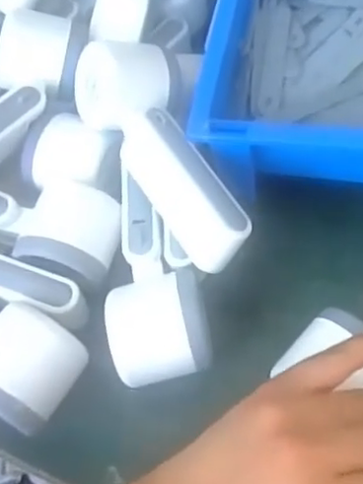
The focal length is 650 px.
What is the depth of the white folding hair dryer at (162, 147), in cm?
39.4
